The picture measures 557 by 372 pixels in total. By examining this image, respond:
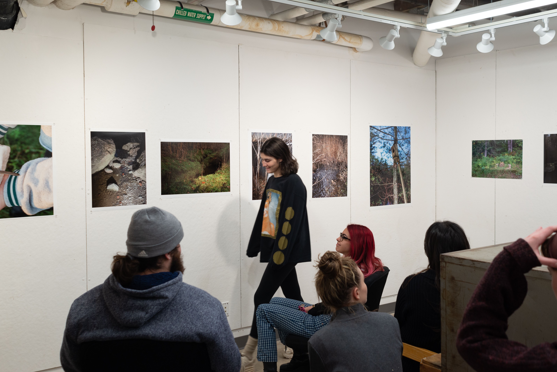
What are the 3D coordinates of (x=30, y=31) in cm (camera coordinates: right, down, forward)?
(-178, -111, 309)

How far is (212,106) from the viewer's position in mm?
3854

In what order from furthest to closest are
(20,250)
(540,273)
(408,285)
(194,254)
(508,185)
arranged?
(508,185) > (194,254) > (20,250) > (408,285) > (540,273)

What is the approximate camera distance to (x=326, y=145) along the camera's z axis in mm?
4531

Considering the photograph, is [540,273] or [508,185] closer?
[540,273]

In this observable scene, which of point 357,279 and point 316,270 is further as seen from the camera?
point 316,270

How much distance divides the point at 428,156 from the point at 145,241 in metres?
4.58

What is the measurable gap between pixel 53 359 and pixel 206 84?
8.29ft

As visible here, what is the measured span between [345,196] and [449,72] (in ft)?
6.91

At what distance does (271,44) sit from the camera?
4.19 m

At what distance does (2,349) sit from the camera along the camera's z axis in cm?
306

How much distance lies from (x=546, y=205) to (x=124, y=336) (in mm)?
4541

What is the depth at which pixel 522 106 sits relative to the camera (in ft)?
15.3

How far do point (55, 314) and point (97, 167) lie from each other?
1.15 m

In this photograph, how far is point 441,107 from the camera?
537 cm

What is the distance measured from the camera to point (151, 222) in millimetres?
1520

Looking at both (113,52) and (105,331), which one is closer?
(105,331)

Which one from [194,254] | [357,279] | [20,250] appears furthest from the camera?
[194,254]

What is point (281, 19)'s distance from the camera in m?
4.11

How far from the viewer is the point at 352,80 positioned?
15.4ft

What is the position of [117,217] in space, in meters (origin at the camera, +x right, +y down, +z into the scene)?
(-1.29, 0.25, 3.46)

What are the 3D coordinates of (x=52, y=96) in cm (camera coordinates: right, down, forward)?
(-167, -66, 318)

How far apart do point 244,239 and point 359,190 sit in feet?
4.87
